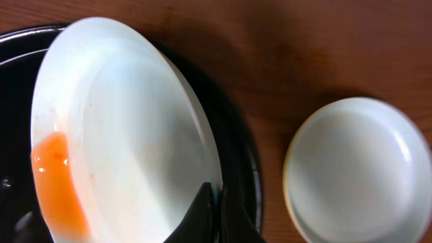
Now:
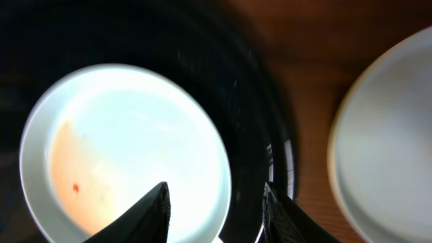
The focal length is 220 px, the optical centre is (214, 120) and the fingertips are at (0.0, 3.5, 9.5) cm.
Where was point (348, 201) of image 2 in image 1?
[299, 219]
